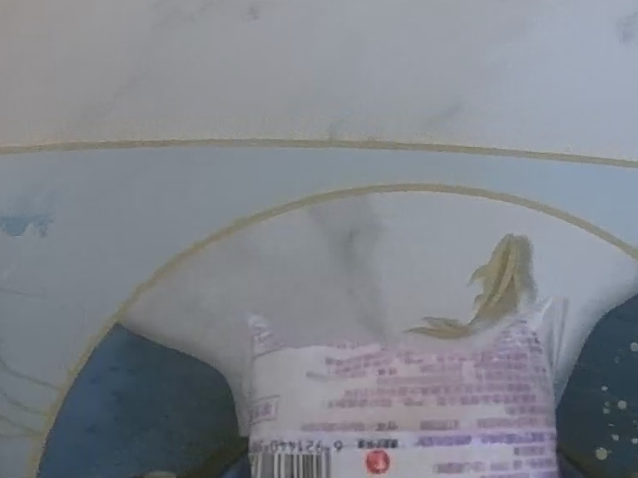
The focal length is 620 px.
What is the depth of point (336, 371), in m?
0.117
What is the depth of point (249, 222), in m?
0.219
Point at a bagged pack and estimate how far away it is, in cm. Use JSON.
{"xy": [403, 470], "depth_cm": 10.8}
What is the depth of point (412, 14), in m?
0.279
